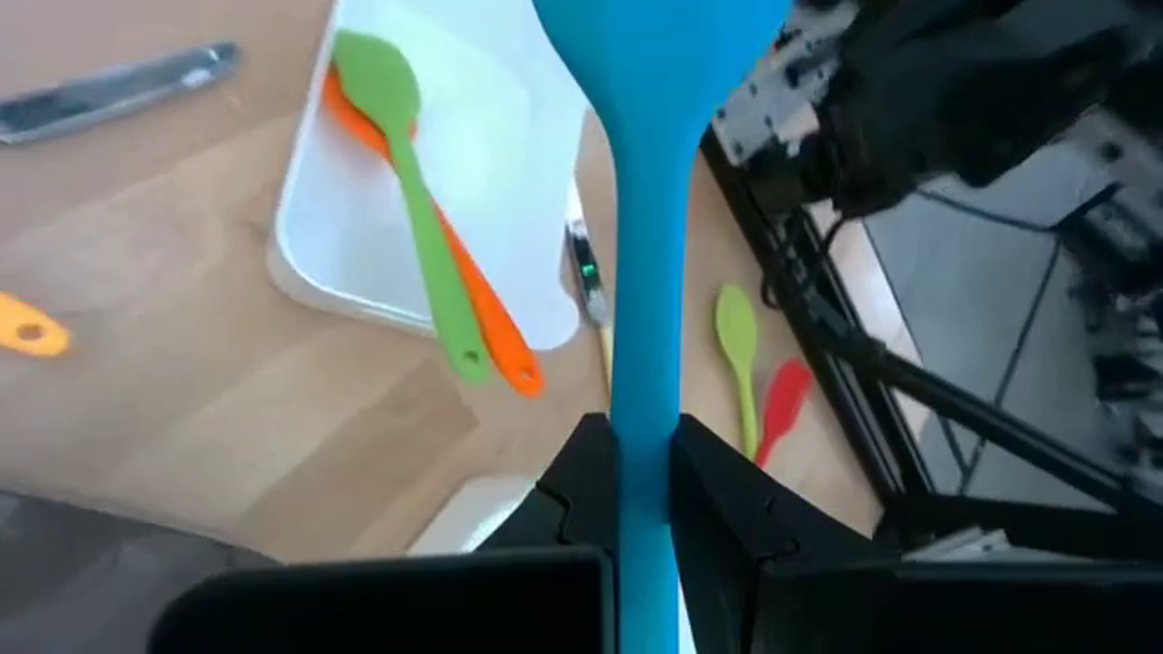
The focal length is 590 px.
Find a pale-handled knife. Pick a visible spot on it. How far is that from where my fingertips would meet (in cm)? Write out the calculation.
Where the fingertips would meet: at (640, 436), depth ≈ 11.0 cm
Pale-handled knife: at (49, 111), depth ≈ 23.7 cm
Forward = object depth − fingertip depth = 23.7 − 11.0 = 12.7 cm
Right of the fingertips ≈ -22.8 cm
Down from the fingertips ≈ -11.0 cm
Distance = √(forward² + right² + down²) = √(12.7² + (-22.8)² + (-11.0)²) = 28.3 cm
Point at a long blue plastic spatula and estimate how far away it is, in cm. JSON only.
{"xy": [660, 55], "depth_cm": 8.8}
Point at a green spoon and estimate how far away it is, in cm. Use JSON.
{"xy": [382, 89], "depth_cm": 29.5}
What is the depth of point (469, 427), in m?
0.341
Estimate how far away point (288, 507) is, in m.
0.280
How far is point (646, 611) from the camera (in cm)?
8.8
